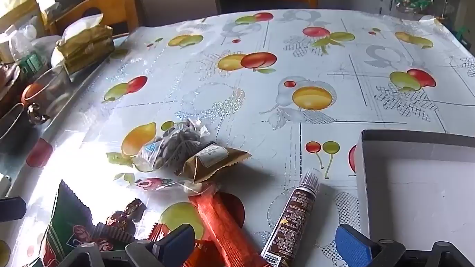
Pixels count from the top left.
<question>Actual length of the tan cake packet, please.</question>
<answer>Estimated 6.5cm.</answer>
